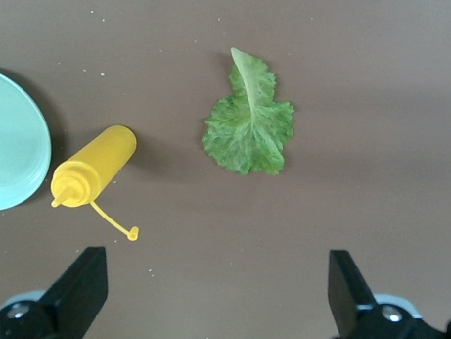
Prompt: After rotating the image 180 degrees, does the yellow squeeze bottle at (79, 179) appear to the left of the green lettuce leaf? Answer in JSON.
Response: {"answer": "no"}

Prompt: Which side of the yellow squeeze bottle at (79, 179) needs a block so the green lettuce leaf can't slide sideways into it, left or right, from the camera's view? Answer in JSON.
Response: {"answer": "right"}

